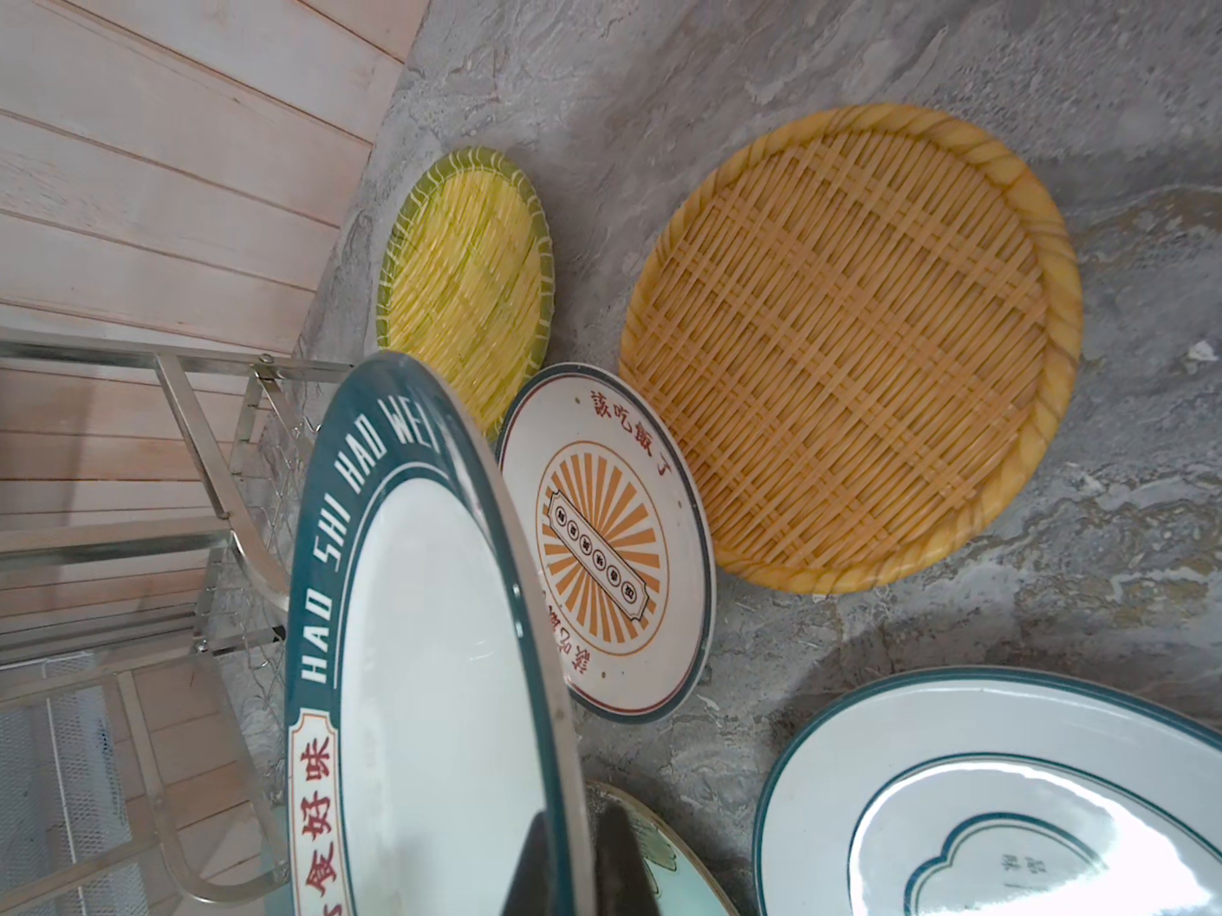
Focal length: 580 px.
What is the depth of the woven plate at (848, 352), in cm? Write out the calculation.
Actual size ≈ 17.6 cm
Opposite edges: (759, 138), (968, 540)
Size in the image = √((968 − 759)² + (540 − 138)²) = 453 px
Depth = focal length × actual size / size in the image = 580 × 17.6 / 453 = 22.5 cm
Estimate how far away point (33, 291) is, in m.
0.47
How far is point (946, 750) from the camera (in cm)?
23.2
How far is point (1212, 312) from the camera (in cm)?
18.1
